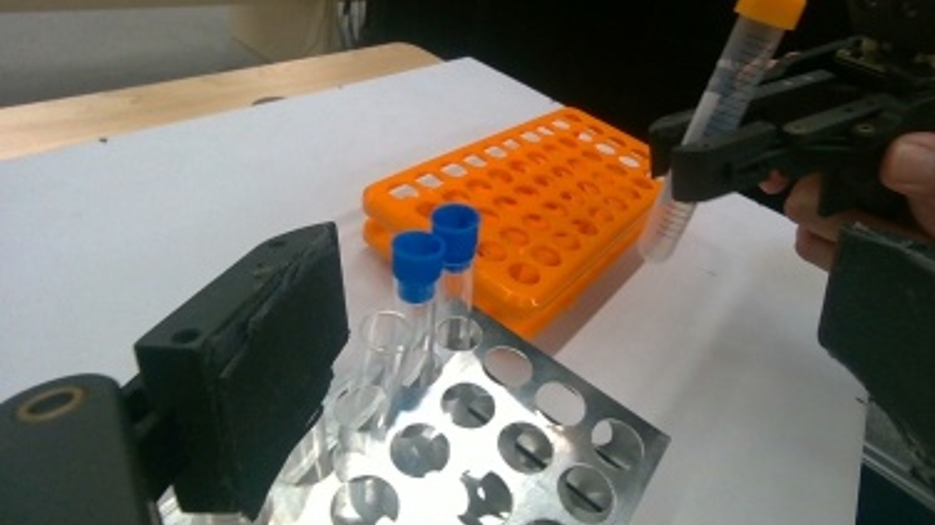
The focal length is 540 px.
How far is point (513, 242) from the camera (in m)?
0.305
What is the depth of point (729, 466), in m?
0.277
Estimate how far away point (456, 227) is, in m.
0.180
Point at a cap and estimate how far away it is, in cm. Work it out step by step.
Pixel: (419, 247)
Endpoints: (419, 232), (419, 302)
Apparent size = 302 - 232 = 70 px
Actual size ~ 2.2 cm
Distance = focal length * actual size / apparent size = 540 * 2.2 / 70 = 17.0 cm
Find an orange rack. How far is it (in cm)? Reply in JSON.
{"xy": [558, 185], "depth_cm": 36.4}
